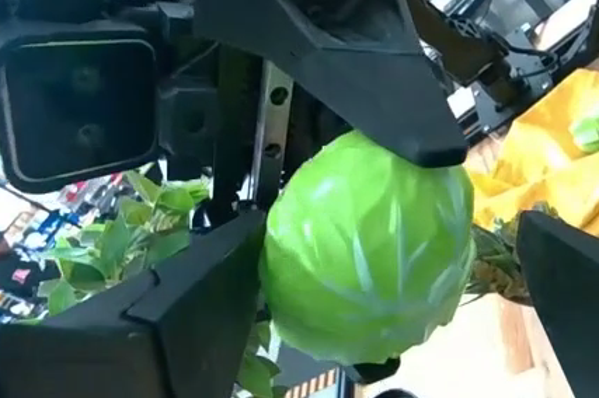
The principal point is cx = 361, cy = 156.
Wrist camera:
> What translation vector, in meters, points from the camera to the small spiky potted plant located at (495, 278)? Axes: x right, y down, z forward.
(0.134, 0.121, 0.449)
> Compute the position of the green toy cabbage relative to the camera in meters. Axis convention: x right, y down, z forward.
(0.001, 0.018, 0.083)
